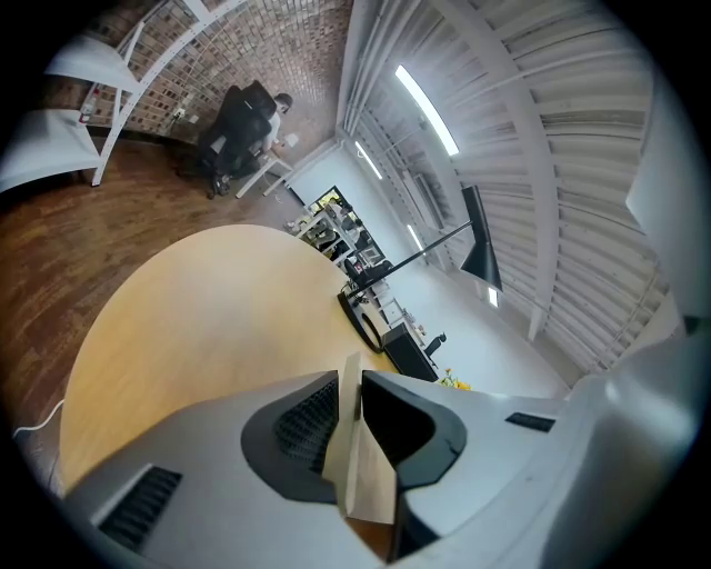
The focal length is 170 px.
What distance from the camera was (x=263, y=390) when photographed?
68 mm

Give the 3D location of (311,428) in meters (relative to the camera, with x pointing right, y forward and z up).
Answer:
(-0.023, 0.071, -0.079)

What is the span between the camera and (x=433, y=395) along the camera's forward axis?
0.216 feet

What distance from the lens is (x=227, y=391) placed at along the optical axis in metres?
0.101

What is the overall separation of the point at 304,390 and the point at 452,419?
68 millimetres

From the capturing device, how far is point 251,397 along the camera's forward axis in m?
0.061

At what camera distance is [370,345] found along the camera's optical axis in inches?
17.66

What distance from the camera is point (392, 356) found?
502 mm

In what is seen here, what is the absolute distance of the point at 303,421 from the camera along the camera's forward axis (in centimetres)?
6.7

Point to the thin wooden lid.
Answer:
(361, 472)

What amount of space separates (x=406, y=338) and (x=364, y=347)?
6.10 inches

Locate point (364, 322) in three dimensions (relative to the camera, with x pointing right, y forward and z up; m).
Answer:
(0.031, 0.517, -0.132)

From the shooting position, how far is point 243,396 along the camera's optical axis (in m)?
0.060
